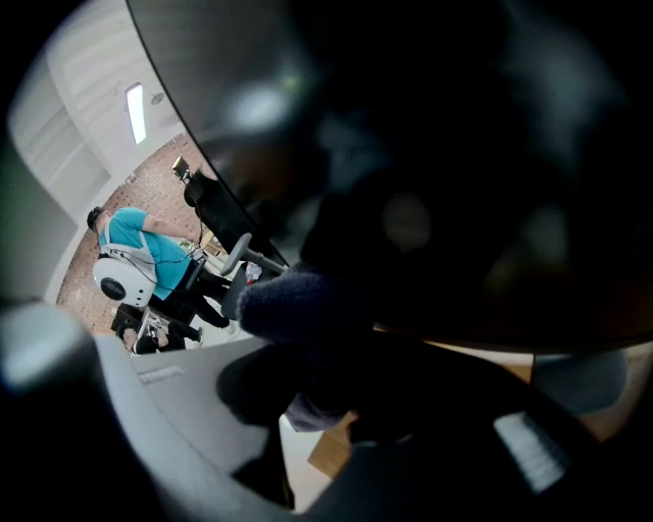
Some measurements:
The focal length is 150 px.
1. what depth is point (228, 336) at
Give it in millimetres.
roughly 1270 mm
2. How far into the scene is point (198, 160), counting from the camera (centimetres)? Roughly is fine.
roughly 226 cm
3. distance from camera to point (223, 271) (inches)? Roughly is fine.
roughly 22 in
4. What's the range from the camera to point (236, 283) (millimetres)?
roughly 1032 mm
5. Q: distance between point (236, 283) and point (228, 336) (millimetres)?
roughly 721 mm
